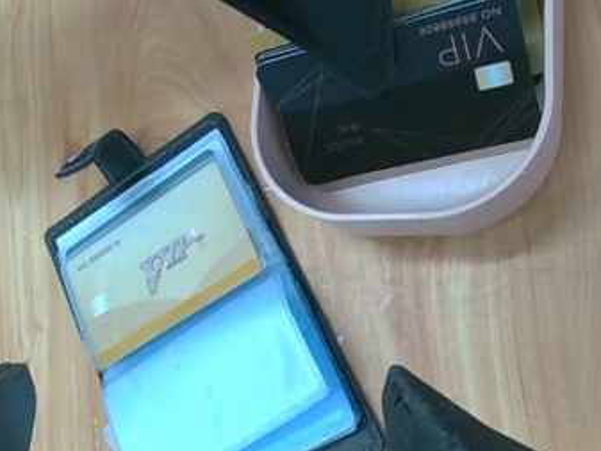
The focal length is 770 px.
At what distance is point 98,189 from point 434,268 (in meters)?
0.161

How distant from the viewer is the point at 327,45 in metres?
0.246

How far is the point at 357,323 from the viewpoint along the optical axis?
0.294 metres

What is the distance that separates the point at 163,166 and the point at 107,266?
0.050m

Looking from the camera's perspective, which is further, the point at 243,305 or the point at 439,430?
the point at 243,305

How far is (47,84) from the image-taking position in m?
0.379

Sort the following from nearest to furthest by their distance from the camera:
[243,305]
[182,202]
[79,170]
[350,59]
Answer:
[350,59], [243,305], [182,202], [79,170]

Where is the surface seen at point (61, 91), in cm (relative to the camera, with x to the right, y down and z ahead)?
(-11.8, -6.6, 37.5)

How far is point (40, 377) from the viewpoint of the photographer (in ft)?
1.136

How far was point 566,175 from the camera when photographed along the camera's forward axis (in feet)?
0.908

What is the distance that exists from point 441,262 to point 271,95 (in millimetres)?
87

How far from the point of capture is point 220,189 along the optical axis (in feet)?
1.041

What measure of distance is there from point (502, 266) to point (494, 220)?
0.055 ft

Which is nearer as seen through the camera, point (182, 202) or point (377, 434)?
point (377, 434)

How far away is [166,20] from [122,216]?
0.312ft

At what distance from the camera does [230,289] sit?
301 mm

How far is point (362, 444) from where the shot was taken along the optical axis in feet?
0.914

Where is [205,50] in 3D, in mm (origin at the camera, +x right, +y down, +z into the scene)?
(-43, -78, 346)

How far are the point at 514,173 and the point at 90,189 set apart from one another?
0.642ft

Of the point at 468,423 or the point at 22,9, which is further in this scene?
the point at 22,9

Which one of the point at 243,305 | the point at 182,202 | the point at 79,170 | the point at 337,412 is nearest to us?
the point at 337,412

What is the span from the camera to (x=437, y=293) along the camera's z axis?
0.934 ft

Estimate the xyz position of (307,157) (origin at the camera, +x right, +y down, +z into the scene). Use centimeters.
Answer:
(0.2, -2.5, 28.8)
